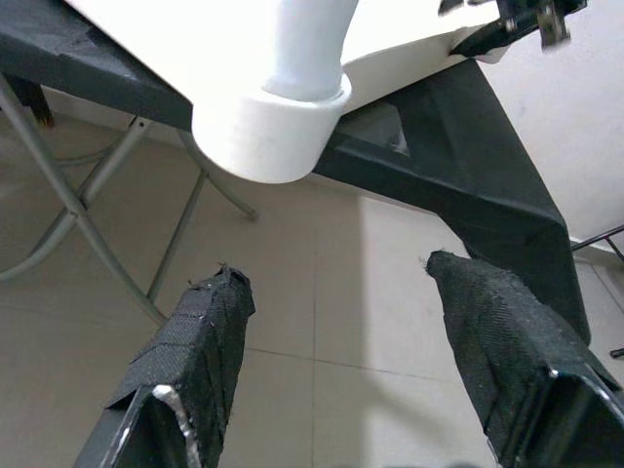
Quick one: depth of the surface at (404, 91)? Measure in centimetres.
About 30 cm.
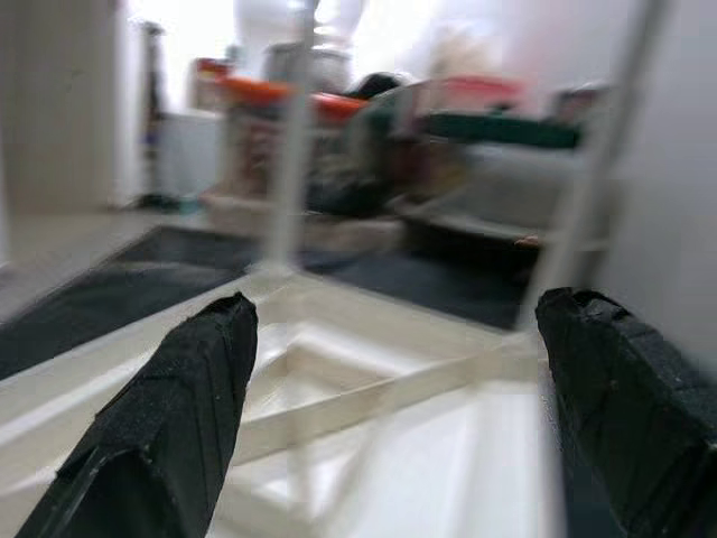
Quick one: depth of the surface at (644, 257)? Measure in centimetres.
About 82 cm.
